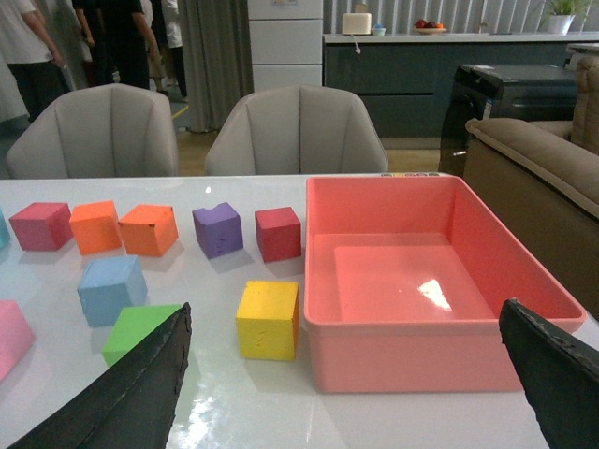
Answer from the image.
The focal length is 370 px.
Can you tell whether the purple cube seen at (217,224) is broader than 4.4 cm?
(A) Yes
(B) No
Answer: (A) Yes
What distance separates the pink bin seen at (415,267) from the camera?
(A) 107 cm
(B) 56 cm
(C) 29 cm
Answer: (B) 56 cm
